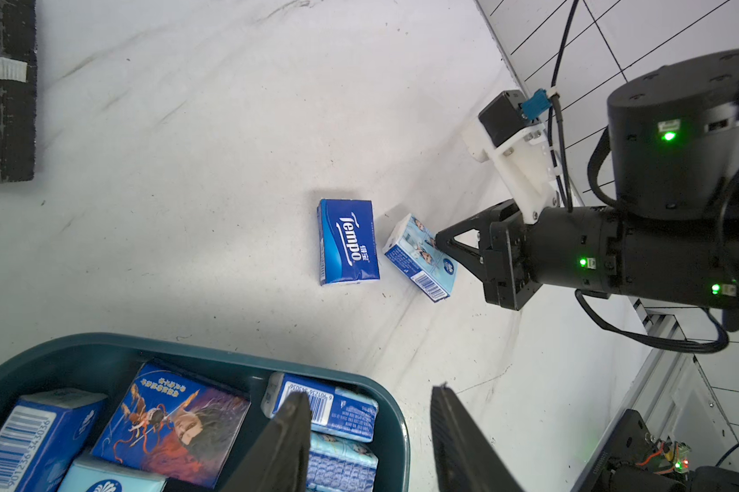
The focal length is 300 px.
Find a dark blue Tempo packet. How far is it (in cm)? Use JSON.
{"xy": [346, 221], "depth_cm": 26.8}
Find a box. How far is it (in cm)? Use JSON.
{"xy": [425, 265], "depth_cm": 28.4}
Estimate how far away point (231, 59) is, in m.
0.289
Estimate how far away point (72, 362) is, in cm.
17.6
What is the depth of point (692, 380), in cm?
48.0
